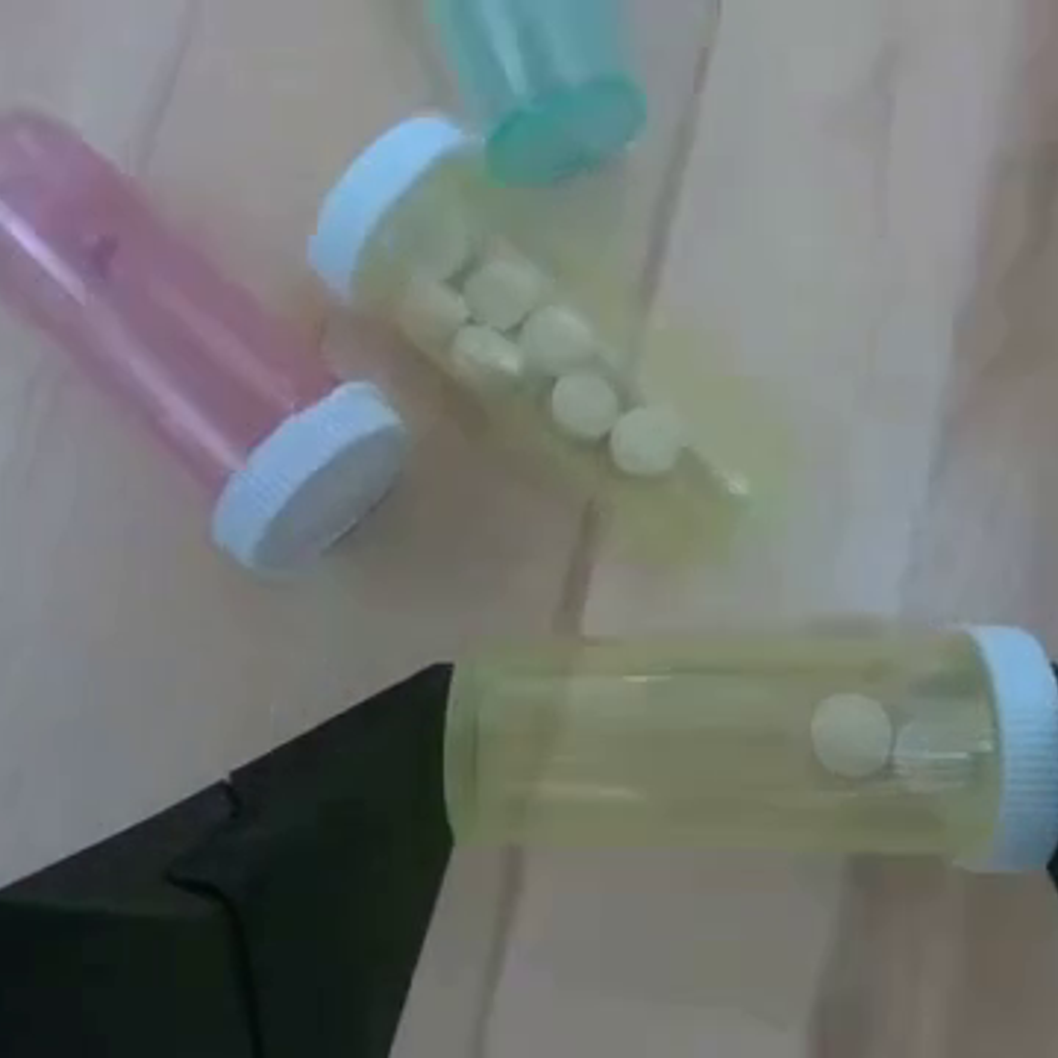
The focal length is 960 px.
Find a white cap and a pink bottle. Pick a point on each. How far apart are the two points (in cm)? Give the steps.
White cap: pixel (315, 474), depth ≈ 11.0 cm
Pink bottle: pixel (277, 430), depth ≈ 11.2 cm
Gap in the image plane ≈ 0.7 cm
Depth gap = 11.2 - 11.0 = 0.2 cm
Distance = sqrt(gap in the image plane^2 + depth gap^2) = sqrt(0.7^2 + 0.2^2) = 0.7 cm
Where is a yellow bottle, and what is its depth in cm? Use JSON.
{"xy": [833, 745], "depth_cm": 9.5}
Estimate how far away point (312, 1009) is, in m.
0.069
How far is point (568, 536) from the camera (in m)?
0.135
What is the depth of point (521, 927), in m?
0.131
